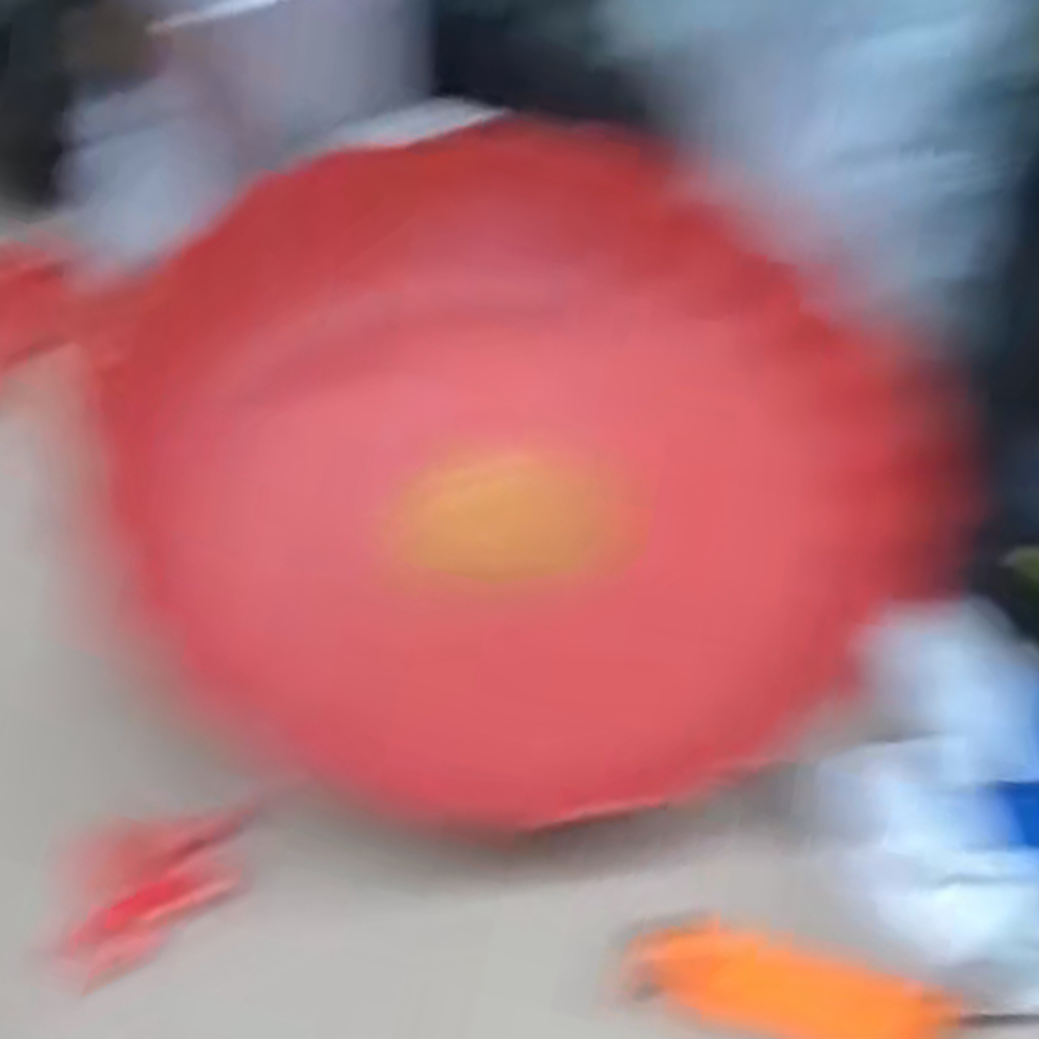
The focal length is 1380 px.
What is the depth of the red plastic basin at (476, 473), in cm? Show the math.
Edges: (101, 456), (971, 456)
True span ≈ 26.2 cm
Span in pixels = 971 - 101 = 870 px
Depth = focal length * true span / span in pixels = 1380 * 26.2 / 870 = 41.6 cm
